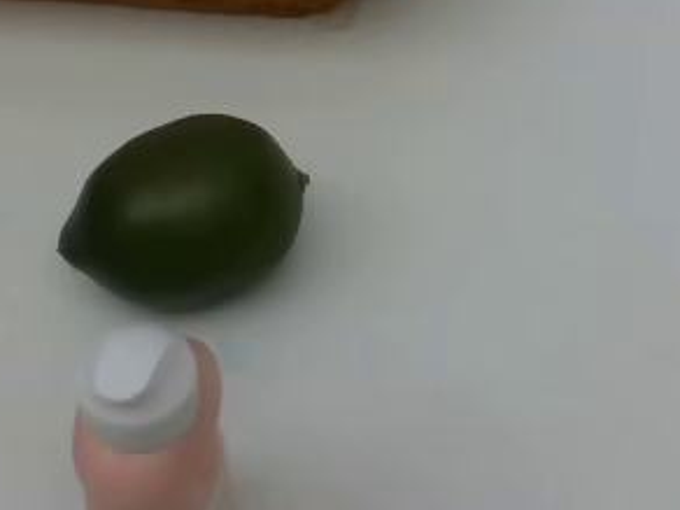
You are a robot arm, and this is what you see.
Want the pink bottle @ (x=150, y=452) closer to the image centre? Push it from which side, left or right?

Left.

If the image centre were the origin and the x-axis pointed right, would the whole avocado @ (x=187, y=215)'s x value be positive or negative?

Negative.

